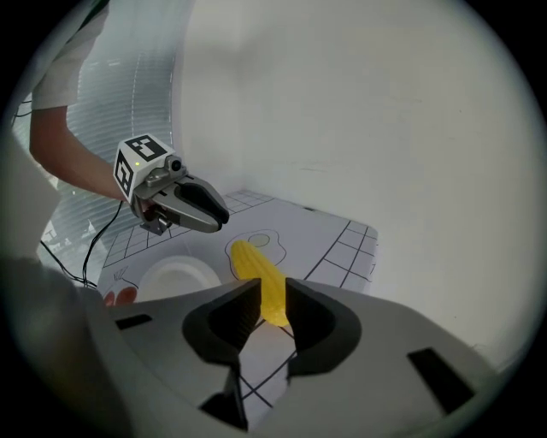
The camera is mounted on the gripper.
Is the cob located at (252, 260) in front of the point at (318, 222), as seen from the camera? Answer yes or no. yes
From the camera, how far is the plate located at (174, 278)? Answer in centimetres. 17 cm
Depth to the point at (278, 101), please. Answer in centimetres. 35 cm
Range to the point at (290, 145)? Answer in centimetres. 39 cm
